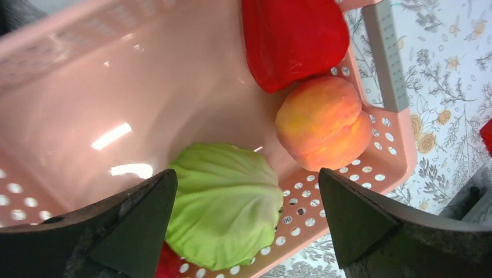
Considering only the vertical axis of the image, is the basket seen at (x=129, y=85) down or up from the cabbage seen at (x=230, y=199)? up
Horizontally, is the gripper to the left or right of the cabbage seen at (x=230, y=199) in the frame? right
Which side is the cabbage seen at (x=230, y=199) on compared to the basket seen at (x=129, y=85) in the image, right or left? right
